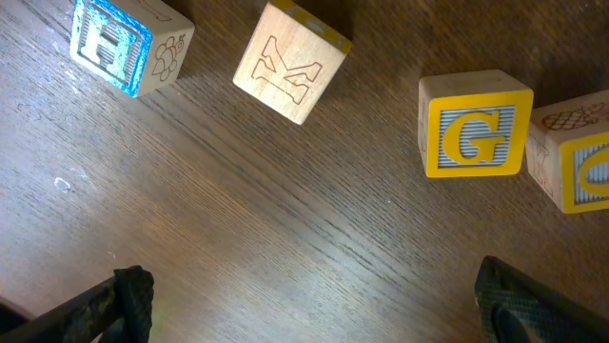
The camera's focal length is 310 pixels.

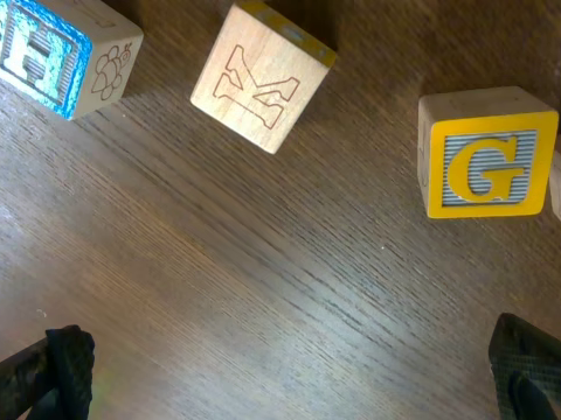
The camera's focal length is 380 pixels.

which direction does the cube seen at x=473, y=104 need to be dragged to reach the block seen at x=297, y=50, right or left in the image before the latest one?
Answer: left
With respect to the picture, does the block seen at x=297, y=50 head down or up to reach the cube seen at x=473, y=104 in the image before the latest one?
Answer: down
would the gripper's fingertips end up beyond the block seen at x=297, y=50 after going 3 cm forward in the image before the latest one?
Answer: no
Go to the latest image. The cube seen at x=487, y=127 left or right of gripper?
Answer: right
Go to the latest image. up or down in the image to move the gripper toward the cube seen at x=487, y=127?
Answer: up
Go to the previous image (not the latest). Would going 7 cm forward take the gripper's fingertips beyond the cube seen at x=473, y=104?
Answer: yes
